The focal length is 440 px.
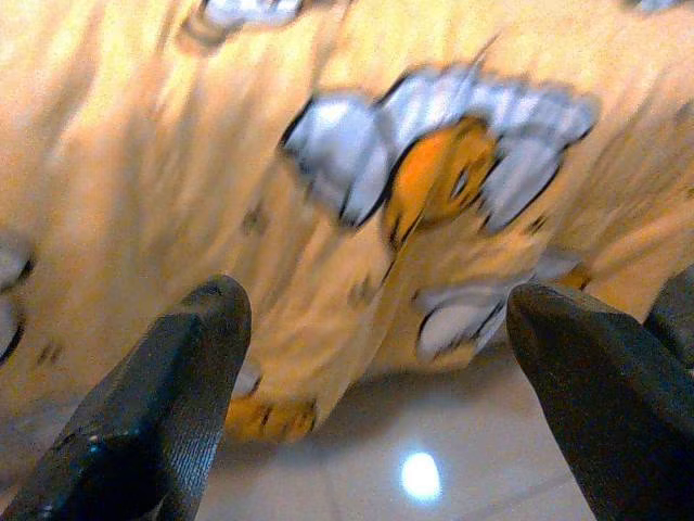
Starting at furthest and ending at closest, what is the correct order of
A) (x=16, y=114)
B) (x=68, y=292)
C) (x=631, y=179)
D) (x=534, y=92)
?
(x=631, y=179) → (x=534, y=92) → (x=68, y=292) → (x=16, y=114)

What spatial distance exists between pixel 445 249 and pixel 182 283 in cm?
26.5

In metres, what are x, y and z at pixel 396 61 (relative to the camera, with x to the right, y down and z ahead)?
(0.040, -0.155, 0.349)

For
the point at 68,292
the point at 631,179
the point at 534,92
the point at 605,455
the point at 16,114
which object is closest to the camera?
the point at 605,455

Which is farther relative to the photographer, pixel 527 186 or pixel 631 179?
pixel 631 179

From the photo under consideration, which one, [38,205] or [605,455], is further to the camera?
[38,205]

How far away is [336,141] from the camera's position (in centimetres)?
34.7

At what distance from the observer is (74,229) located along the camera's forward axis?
303 mm

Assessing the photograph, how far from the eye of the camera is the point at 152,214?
1.063 ft

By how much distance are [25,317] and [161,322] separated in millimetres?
333

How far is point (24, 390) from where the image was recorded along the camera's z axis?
0.389 metres

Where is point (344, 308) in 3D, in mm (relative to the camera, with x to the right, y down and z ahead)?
(-2, 49, 422)

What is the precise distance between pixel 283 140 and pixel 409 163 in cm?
10.8

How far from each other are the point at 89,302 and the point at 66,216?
0.082 meters

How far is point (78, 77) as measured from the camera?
0.895 ft

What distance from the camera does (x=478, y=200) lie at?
1.423 ft

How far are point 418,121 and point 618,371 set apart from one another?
0.321 metres

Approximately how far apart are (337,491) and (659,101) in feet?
2.151

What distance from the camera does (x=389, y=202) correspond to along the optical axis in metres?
0.383

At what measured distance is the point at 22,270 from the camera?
1.007ft

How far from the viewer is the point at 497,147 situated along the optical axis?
15.83 inches

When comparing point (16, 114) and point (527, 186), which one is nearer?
point (16, 114)

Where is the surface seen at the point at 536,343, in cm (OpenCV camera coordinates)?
(4.0, 1.8, 9.2)
